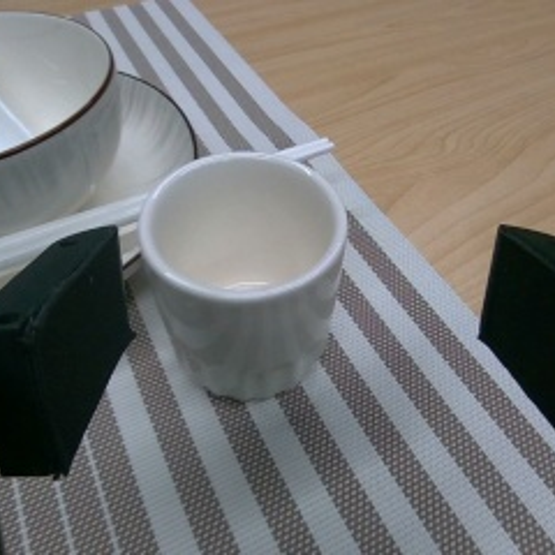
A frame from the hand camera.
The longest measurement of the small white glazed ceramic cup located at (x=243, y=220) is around 9 centimetres.
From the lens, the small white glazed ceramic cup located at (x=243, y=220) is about 19 centimetres away.
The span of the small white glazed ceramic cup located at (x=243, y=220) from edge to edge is 5 centimetres.
